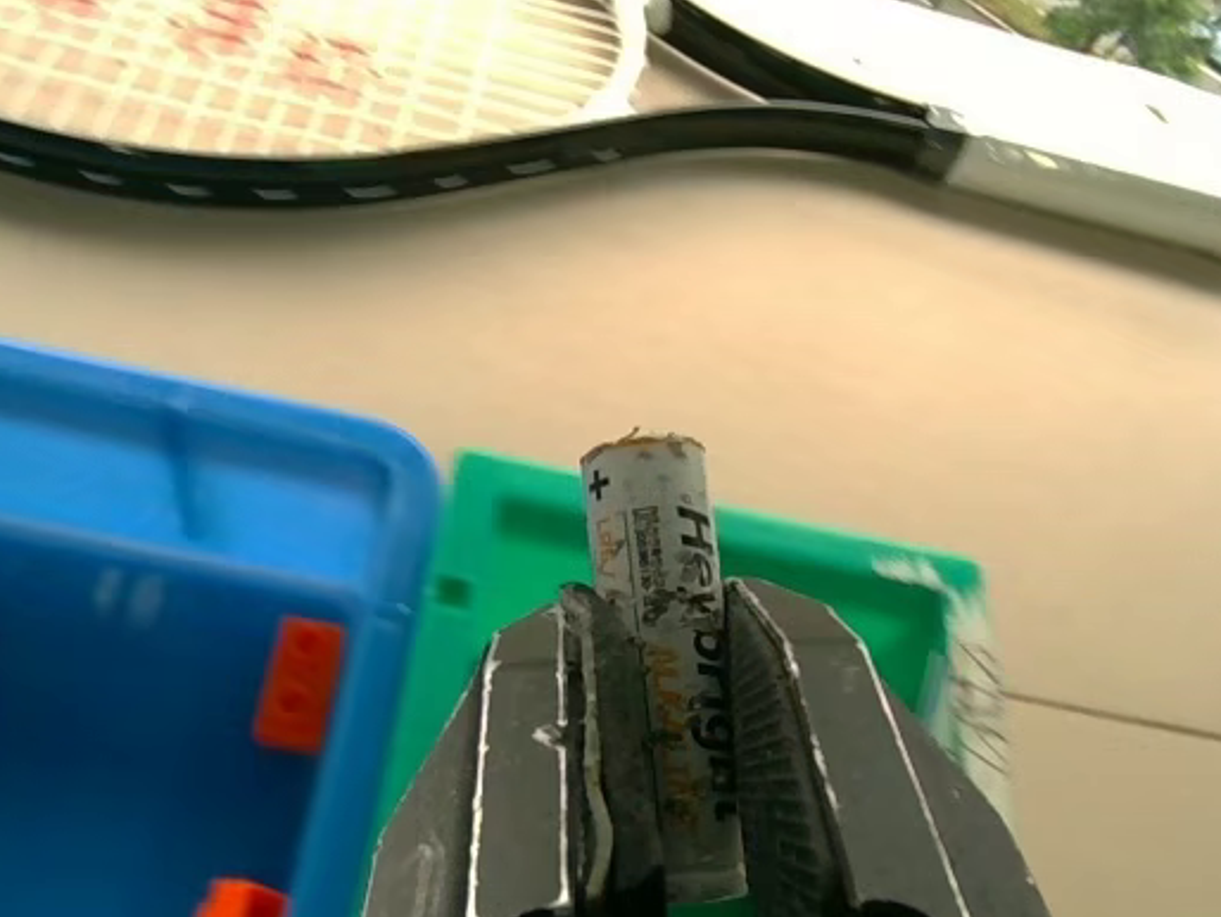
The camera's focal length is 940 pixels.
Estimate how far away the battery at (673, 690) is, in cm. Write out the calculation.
True size ≈ 4.6 cm
Edge pixels: (638, 433), (702, 899)
Size in the image = sqrt((702 - 638)^2 + (899 - 433)^2) = 470 px
Depth = focal length * true size / size in the image = 940 * 4.6 / 470 = 9.2 cm
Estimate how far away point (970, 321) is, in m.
0.341
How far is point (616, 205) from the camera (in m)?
0.334
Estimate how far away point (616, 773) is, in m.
0.069
